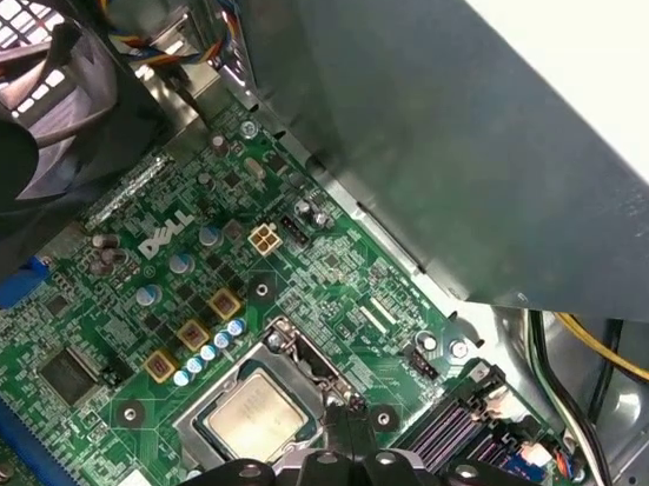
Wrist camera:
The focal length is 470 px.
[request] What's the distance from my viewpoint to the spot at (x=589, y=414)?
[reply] 0.210 m
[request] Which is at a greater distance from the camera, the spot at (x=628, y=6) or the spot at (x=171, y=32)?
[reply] the spot at (x=171, y=32)
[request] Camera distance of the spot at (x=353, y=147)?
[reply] 0.160 m
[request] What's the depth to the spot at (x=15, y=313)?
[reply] 0.195 m
